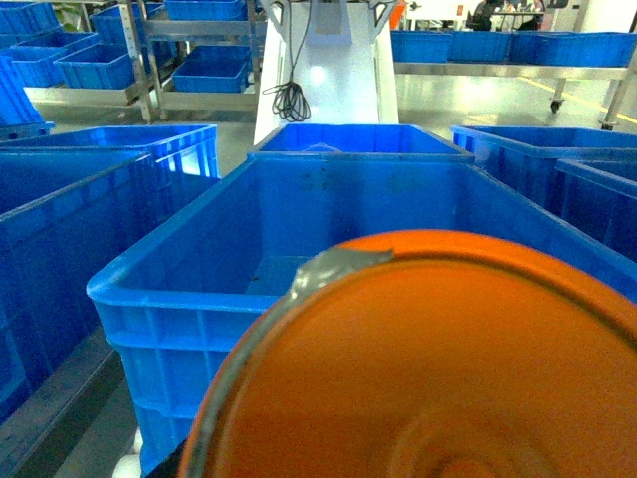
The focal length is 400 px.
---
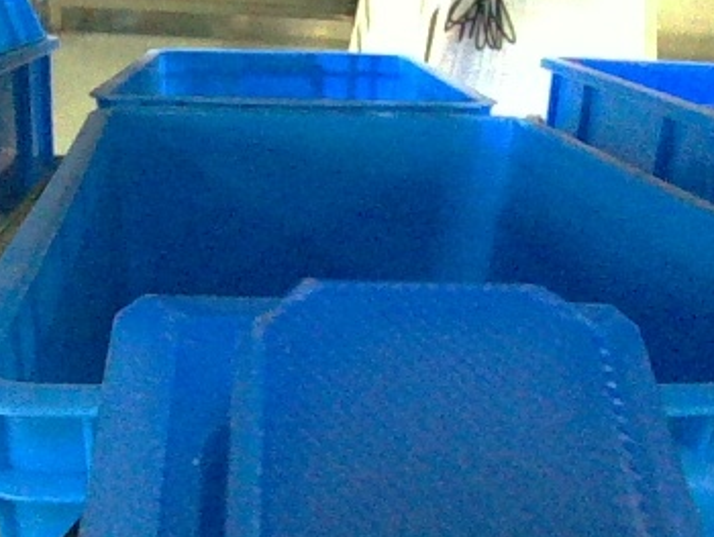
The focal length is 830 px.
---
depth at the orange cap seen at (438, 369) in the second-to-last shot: 3.9 inches.
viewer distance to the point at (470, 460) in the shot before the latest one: 3.3 inches.
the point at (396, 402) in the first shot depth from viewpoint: 3.7 inches.
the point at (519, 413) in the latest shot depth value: 2.5 inches.
